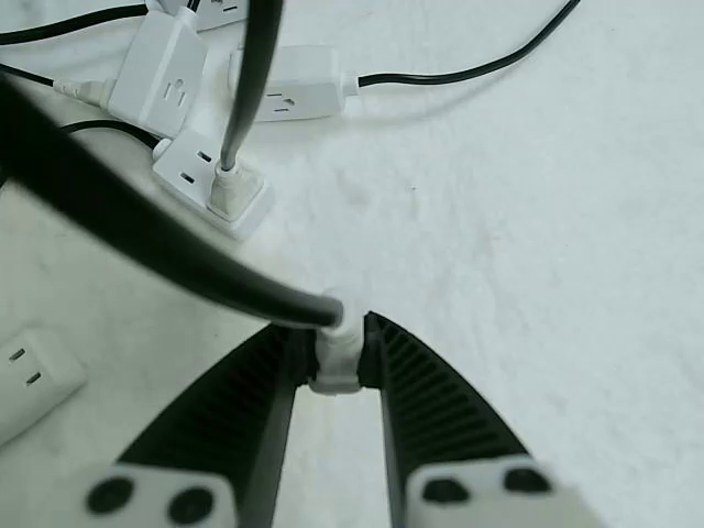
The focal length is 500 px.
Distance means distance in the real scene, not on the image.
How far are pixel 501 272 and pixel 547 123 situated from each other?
76mm

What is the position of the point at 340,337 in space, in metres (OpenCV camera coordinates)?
(-0.001, 0.019, 0.120)

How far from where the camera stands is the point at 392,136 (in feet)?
0.783

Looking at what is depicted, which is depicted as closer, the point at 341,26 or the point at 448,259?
the point at 448,259

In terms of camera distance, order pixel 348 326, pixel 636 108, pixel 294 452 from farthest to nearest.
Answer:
pixel 636 108
pixel 294 452
pixel 348 326

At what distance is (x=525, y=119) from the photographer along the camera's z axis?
23.8 cm

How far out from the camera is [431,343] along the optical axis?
217mm

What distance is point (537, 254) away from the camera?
223 millimetres

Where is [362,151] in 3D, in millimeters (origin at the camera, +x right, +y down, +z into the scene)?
(8, -50, 238)

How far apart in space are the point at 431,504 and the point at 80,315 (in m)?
0.201

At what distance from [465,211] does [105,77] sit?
0.189 m

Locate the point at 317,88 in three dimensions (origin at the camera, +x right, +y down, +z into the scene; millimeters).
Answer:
(-12, -73, 216)

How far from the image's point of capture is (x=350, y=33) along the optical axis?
0.252m

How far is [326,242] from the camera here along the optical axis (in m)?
0.228

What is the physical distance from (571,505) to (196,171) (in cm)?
18.8

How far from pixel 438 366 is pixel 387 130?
0.155 m

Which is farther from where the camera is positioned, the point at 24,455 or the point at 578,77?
the point at 578,77

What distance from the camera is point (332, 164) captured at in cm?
23.7

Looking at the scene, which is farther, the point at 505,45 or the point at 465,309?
the point at 505,45

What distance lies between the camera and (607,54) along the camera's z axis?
0.244 meters

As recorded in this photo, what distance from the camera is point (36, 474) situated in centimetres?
21.0

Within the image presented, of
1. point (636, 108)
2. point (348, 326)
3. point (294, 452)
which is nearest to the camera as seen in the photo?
point (348, 326)

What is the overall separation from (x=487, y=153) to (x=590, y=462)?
139 millimetres
